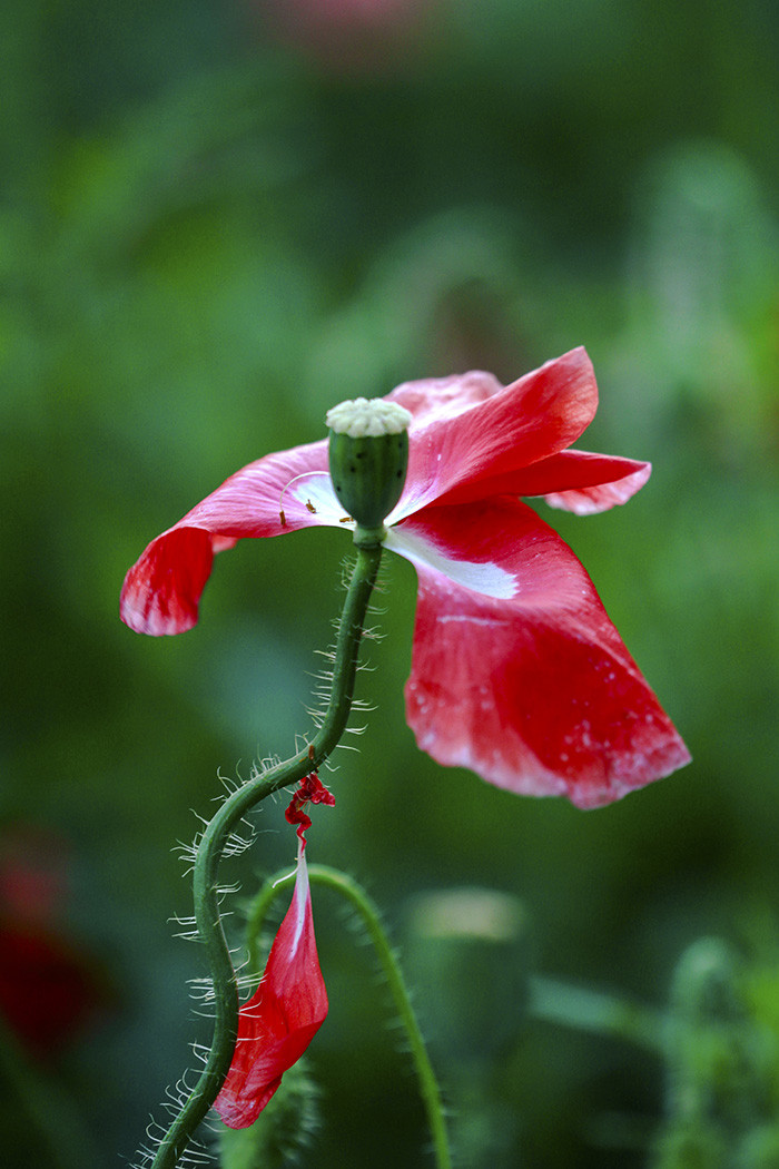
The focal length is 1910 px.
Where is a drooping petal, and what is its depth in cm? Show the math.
Pixel: (523, 661)
Edges: (423, 512), (617, 797)
Span in the image = sqrt((617 - 423)^2 + (797 - 512)^2) = 345 px
True span ≈ 4.2 cm
Depth = focal length * true span / span in the image = 1910 * 4.2 / 345 = 23.3 cm
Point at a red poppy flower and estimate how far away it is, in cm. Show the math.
Pixel: (476, 582)
Edges: (285, 451), (687, 755)
Span in the image = sqrt((687 - 285)^2 + (755 - 451)^2) = 504 px
True span ≈ 6.4 cm
Depth = focal length * true span / span in the image = 1910 * 6.4 / 504 = 24.3 cm
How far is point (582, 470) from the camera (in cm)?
25.0
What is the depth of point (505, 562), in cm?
24.4
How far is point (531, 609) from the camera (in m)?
0.233
